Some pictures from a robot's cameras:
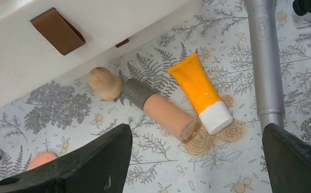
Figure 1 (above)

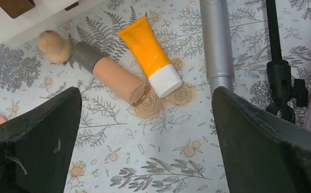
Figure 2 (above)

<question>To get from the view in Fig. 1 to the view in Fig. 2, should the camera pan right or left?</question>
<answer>Right</answer>
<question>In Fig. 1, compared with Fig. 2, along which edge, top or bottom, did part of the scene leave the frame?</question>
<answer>Bottom</answer>
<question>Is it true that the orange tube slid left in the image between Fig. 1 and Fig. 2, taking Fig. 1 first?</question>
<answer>Yes</answer>
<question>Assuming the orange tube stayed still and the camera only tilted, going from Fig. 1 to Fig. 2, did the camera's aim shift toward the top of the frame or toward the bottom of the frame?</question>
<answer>Toward the bottom of the frame</answer>
